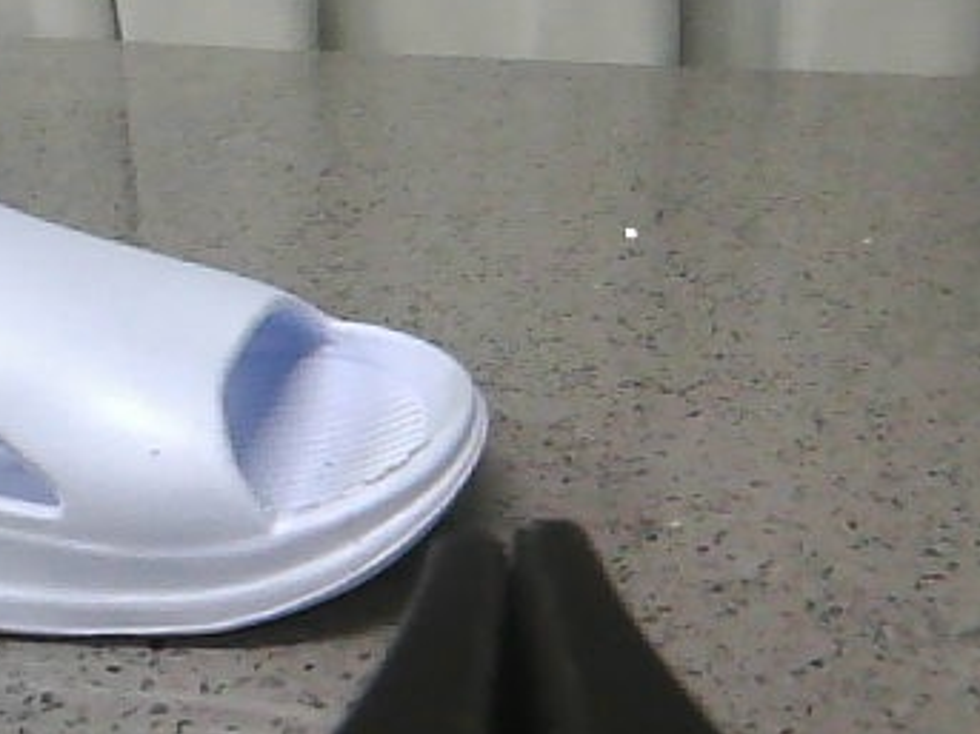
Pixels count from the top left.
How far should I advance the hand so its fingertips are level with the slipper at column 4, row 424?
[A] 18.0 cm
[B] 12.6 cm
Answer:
B
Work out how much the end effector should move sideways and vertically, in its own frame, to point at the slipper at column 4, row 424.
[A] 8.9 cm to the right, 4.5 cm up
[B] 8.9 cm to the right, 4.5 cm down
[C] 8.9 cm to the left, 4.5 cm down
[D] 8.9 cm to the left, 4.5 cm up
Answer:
C
